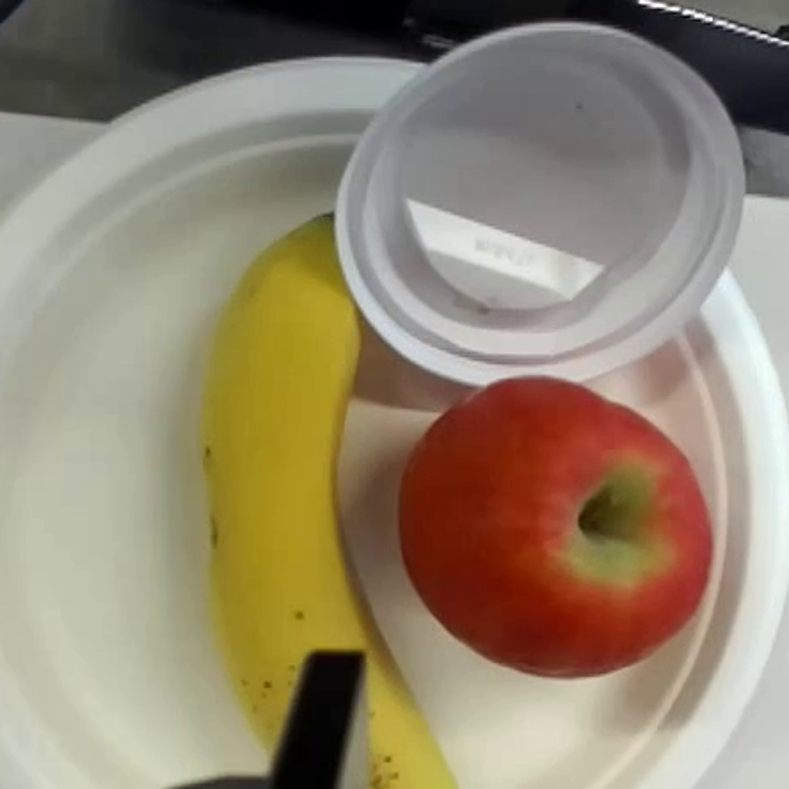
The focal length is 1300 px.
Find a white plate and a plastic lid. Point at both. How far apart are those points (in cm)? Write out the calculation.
White plate: at (43, 455), depth ≈ 32.5 cm
Plastic lid: at (541, 189), depth ≈ 31.2 cm
Difference across the image ≈ 13.8 cm
Depth difference = 32.5 - 31.2 = 1.3 cm
Total distance = √(difference across the image² + depth difference²) = √(13.8² + 1.3²) = 13.9 cm
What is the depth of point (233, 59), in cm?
106.3
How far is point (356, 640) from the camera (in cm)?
31.4
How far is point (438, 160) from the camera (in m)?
0.297
